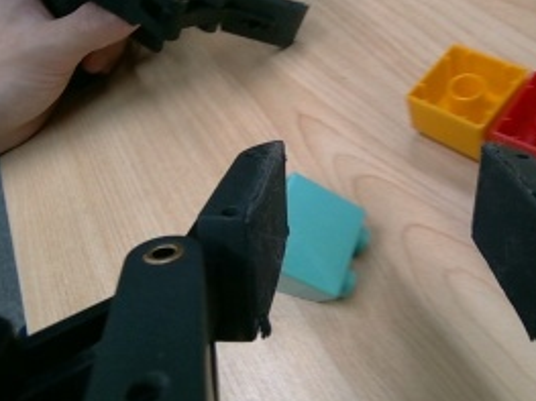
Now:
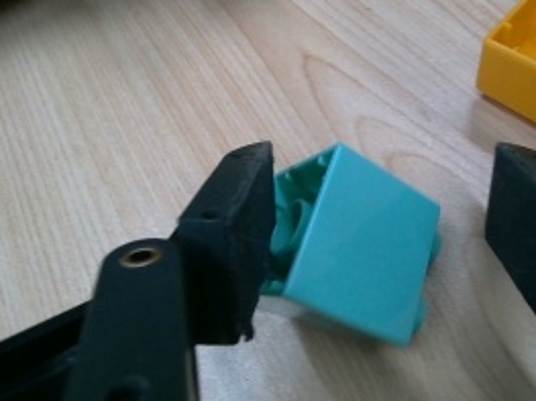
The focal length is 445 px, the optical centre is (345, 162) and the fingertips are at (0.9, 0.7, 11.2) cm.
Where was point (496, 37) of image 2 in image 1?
[413, 93]
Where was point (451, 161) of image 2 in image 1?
[397, 179]
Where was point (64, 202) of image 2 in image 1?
[139, 226]
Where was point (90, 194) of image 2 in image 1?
[157, 220]
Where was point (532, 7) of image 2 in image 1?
[440, 71]
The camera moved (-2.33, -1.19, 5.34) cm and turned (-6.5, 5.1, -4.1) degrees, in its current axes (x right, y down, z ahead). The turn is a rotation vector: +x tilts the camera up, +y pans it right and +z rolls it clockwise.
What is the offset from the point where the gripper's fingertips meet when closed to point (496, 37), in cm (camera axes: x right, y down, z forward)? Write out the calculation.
Match in image 1: (413, 93)
Lens distortion: small
Corrected for the turn = (413, 93) rotated by (6.5, -5.1, 4.1) degrees = (381, 45)
Shift in x = 381 - 496 = -115 px
Pixels from centre = 381 - 345 = 36 px
Depth = (focal length · move right - pixels from centre · move ahead) / shift = (445 · (-2.33) - 36 · 5.34) / (-115) = (-1036.85 - 192.24) / (-115) = -1229.09 / (-115) = 10.7 cm
Right of the camera = (x - centre x) · depth / focal length = (496 - 345) · 10.7 / 445 = 3.6 cm
Down from the camera = (y - centre y) · depth / focal length = (37 - 162) · 10.7 / 445 = -3.0 cm
Offset = (right, down, depth) - fingertips = (3.6, -3.0, 10.7) - (0.9, 0.7, 11.2) = (2.7, -3.7, -0.5) cm
Between the fingers? no
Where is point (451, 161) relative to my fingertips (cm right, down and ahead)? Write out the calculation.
Match in image 1: (397, 179)
Lens distortion: small
Corrected for the turn = (397, 179) rotated by (6.5, -5.1, 4.1) degrees = (358, 131)
Shift in x = 358 - 451 = -93 px
Pixels from centre = 358 - 345 = 13 px
Depth = (focal length · move right - pixels from centre · move ahead) / shift = (445 · (-2.33) - 13 · 5.34) / (-93) = (-1036.85 - 69.42) / (-93) = -1106.27 / (-93) = 11.9 cm
Right of the camera = (x - centre x) · depth / focal length = (451 - 345) · 11.9 / 445 = 2.8 cm
Down from the camera = (y - centre y) · depth / focal length = (161 - 162) · 11.9 / 445 = 0.0 cm
Offset = (right, down, depth) - fingertips = (2.8, 0.0, 11.9) - (0.9, 0.7, 11.2) = (1.9, -0.7, 0.7) cm
Between the fingers? maybe
